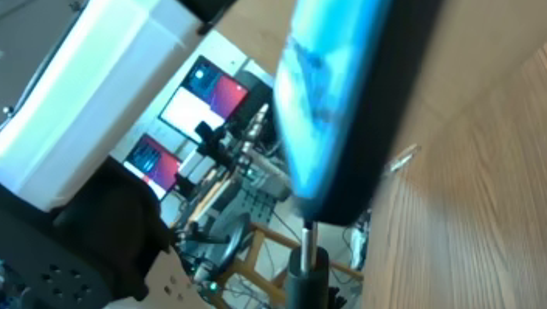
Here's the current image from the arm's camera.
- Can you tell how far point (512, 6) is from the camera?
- 710 millimetres
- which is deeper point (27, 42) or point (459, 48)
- Point (27, 42)
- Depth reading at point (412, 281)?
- 646 millimetres
